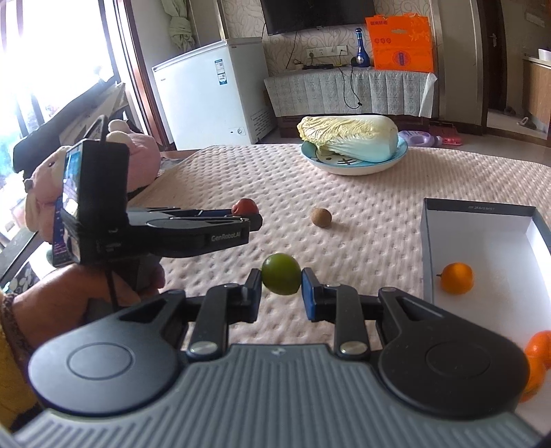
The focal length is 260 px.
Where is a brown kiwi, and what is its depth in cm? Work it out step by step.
Position in the image: (321, 217)
Endpoints: (310, 216), (332, 219)
Size in pixels = √((332 − 310)² + (219 − 216)²) = 22 px
True size ≈ 2.8 cm
Distance from the camera = focal length × true size / size in pixels = 260 × 2.8 / 22 = 33.1 cm
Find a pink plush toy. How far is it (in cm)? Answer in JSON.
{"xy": [138, 155], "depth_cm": 48.8}
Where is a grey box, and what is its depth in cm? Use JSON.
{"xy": [479, 221], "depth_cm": 24.2}
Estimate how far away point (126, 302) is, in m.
0.151
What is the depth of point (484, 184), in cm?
32.6
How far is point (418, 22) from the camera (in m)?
1.021
